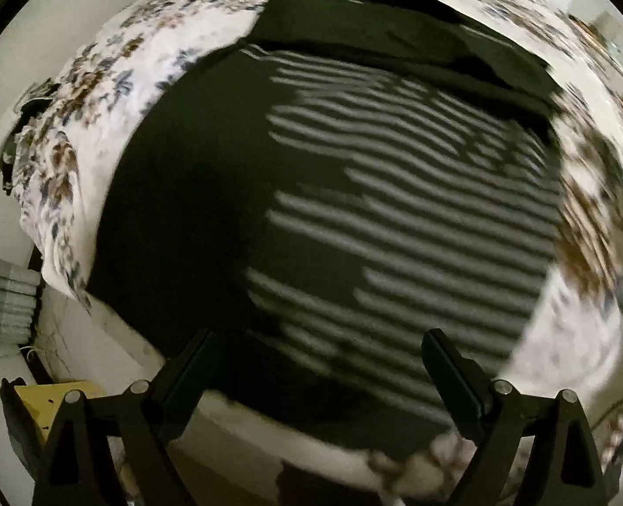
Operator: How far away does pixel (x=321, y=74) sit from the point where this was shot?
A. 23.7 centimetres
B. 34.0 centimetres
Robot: A
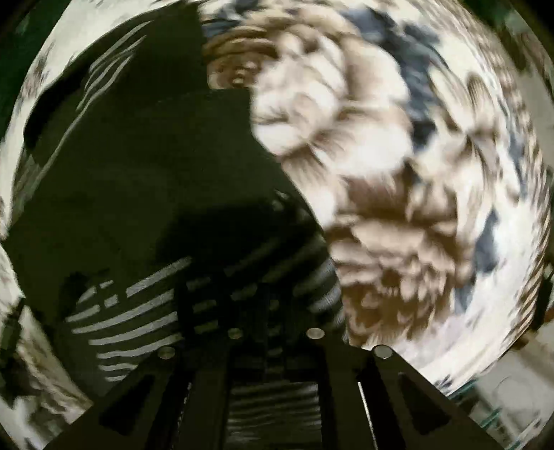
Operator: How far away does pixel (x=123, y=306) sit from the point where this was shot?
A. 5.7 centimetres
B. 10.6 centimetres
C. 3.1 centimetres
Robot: B
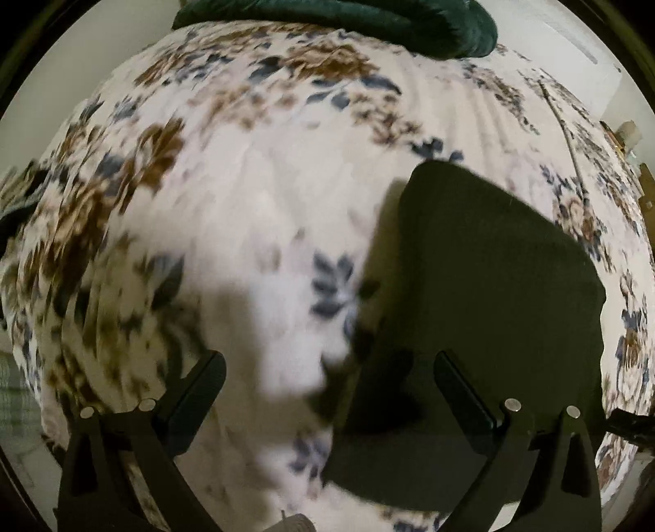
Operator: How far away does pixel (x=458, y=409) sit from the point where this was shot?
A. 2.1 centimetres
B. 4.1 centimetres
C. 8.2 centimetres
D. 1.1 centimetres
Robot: C
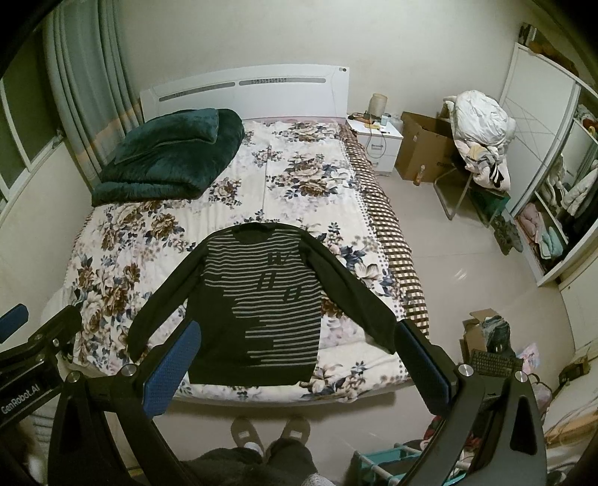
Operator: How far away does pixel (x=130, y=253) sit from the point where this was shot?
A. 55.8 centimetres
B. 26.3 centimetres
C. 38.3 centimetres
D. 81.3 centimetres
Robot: D
